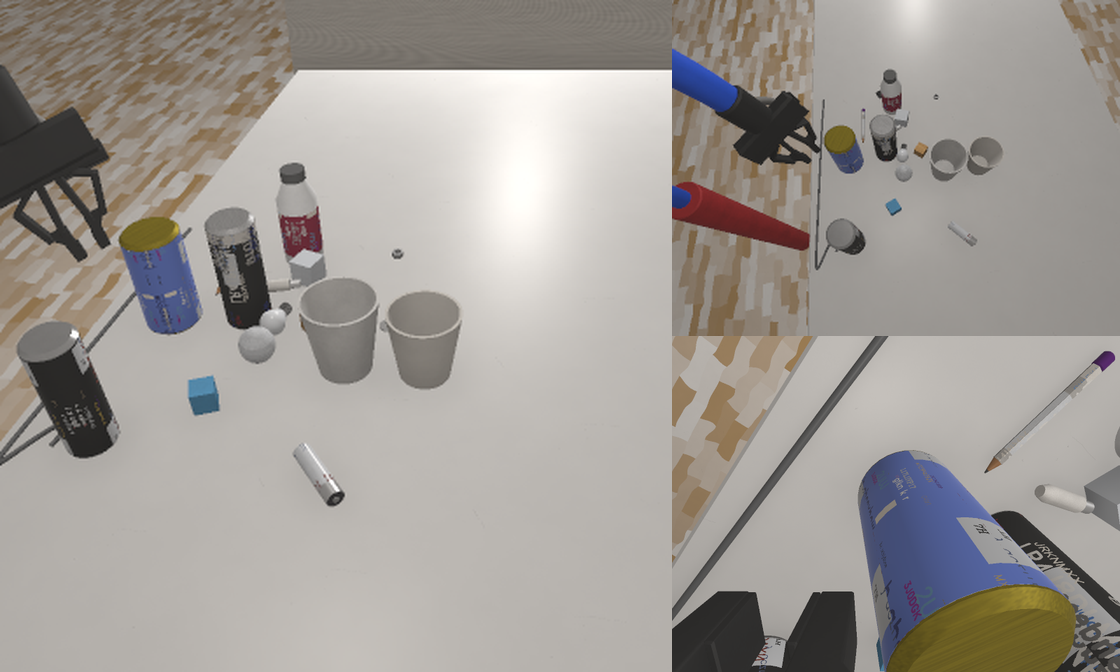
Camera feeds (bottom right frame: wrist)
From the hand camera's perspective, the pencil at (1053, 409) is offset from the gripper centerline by 6.2 cm up.
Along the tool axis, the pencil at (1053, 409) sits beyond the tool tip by 11.9 cm.
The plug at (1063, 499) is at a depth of 20.4 cm.
